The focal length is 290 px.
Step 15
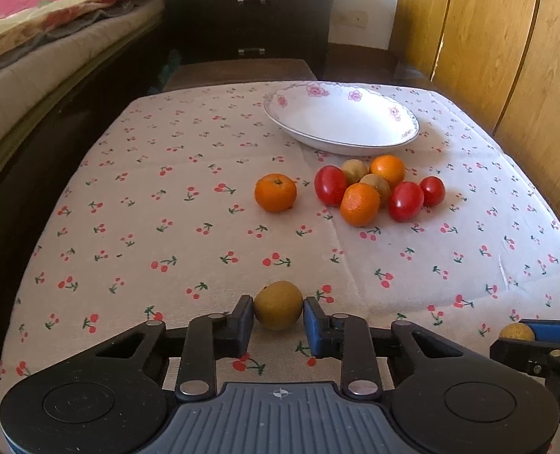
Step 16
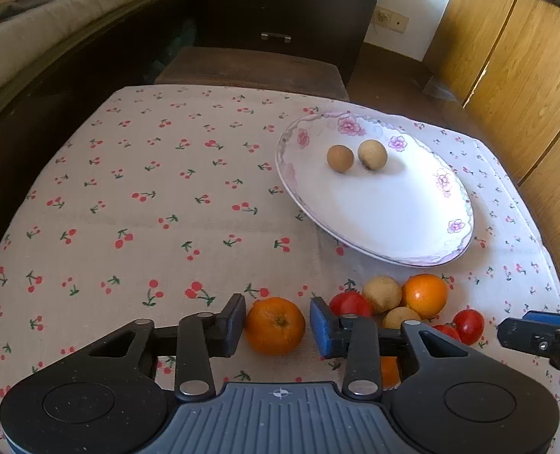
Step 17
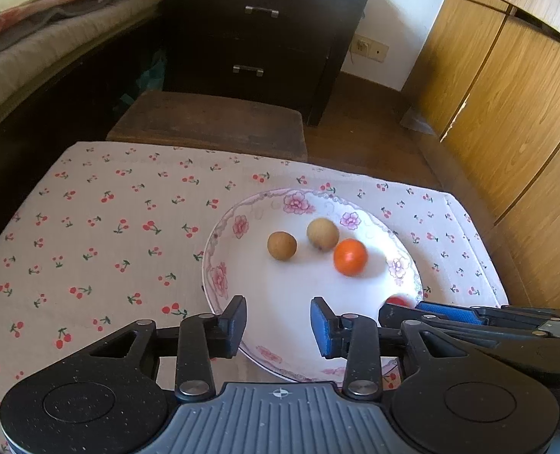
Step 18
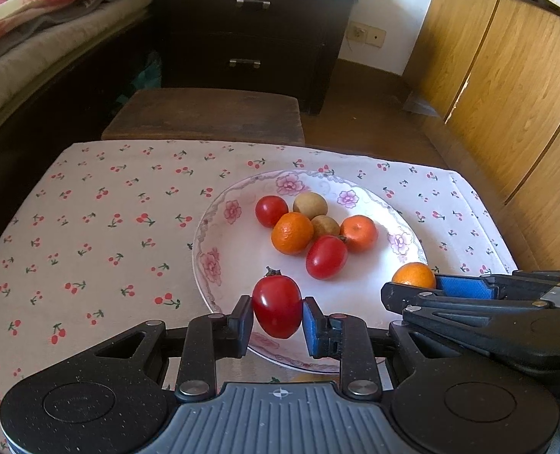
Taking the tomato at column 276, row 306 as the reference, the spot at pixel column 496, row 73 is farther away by 46cm.
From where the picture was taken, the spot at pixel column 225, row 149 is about 33cm away.
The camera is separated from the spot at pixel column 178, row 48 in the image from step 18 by 70cm.
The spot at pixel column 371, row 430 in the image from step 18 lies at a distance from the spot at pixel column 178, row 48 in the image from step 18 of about 93cm.
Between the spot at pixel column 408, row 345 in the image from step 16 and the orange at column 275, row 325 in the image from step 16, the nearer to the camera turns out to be the spot at pixel column 408, row 345 in the image from step 16.
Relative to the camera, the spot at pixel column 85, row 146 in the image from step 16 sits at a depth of 23cm.
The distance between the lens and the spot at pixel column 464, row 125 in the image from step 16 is 88cm.
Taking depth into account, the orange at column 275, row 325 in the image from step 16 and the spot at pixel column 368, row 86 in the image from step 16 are 114cm apart.
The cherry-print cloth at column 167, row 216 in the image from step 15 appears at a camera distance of 23cm.
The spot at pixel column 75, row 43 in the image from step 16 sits 26cm from the camera.
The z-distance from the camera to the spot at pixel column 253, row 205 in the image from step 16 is 22cm.
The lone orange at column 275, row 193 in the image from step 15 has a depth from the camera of 22cm.
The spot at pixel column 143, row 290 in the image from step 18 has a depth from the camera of 20cm.
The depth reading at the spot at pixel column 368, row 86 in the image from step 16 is 102cm.
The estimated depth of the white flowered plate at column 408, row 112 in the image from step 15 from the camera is 32cm.
